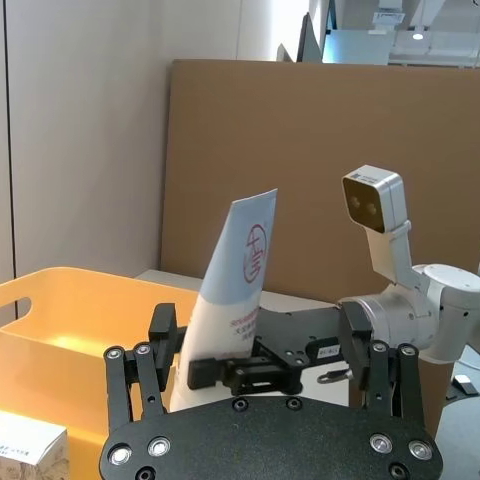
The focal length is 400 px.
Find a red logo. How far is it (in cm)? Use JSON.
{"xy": [256, 242], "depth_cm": 23.7}
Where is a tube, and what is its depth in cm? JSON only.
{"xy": [220, 332], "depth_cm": 25.0}
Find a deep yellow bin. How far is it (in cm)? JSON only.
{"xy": [36, 367], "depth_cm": 40.2}
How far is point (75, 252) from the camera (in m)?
0.71
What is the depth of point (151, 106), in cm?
87.3
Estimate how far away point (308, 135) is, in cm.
83.9
